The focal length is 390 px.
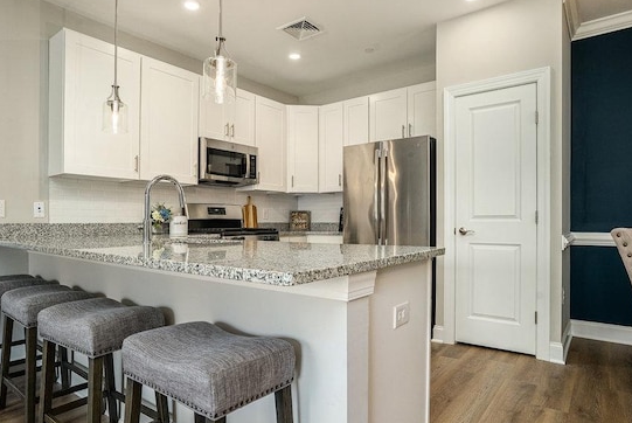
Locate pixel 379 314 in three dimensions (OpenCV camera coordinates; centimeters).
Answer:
(22, 36, 137)

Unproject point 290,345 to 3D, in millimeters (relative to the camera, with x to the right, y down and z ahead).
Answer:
(-81, 414, 1212)

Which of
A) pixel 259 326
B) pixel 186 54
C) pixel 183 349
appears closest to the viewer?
pixel 183 349

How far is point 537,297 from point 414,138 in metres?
1.54

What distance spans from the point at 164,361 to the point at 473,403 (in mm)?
1799

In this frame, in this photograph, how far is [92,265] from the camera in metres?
2.17

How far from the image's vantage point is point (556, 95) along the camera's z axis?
2886 mm

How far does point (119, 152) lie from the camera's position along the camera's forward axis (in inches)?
118

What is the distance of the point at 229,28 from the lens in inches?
134

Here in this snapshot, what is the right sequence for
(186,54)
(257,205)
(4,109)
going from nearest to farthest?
(4,109), (186,54), (257,205)

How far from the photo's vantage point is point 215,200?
4152mm

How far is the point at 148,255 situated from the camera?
140 cm

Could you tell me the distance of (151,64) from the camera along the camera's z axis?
10.5 feet

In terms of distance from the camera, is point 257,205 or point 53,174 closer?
point 53,174

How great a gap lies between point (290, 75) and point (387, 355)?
3.76 meters

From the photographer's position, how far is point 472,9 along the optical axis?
124 inches

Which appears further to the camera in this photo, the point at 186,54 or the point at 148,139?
the point at 186,54

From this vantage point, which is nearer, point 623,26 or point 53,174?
point 53,174

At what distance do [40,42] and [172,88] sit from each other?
38.1 inches

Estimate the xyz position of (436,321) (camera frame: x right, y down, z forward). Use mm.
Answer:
(1024, 944, 3397)

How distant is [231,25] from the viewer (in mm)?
3332

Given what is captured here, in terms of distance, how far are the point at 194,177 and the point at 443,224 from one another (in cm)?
223

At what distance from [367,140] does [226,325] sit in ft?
10.2
